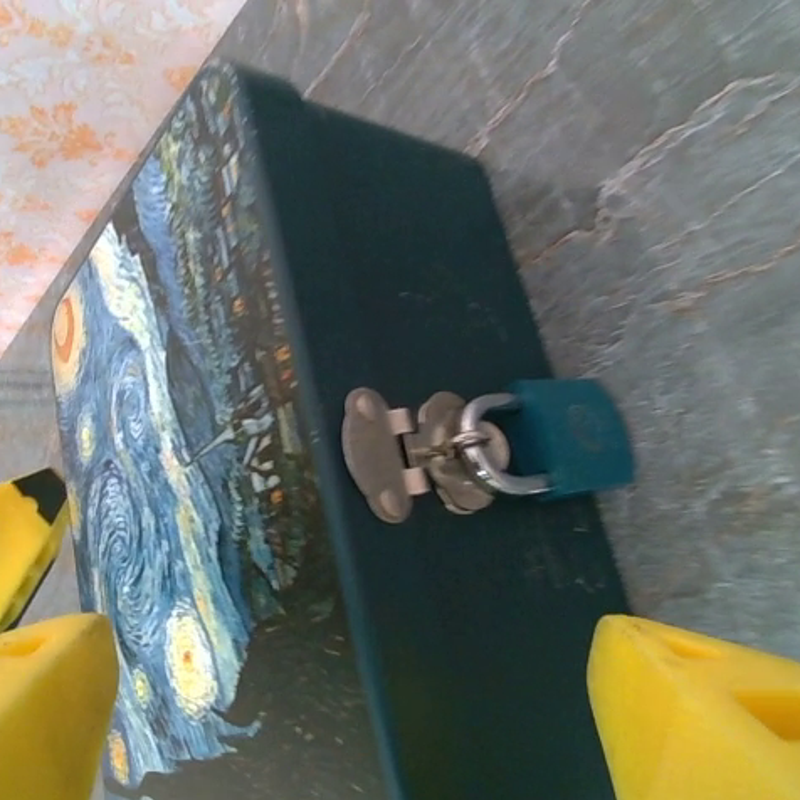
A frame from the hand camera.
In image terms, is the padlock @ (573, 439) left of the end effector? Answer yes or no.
No.
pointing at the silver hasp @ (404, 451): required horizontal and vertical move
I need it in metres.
right by 0.009, up by 0.014
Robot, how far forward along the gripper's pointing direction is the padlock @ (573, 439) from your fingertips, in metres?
0.047
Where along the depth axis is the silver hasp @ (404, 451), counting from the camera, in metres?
0.114
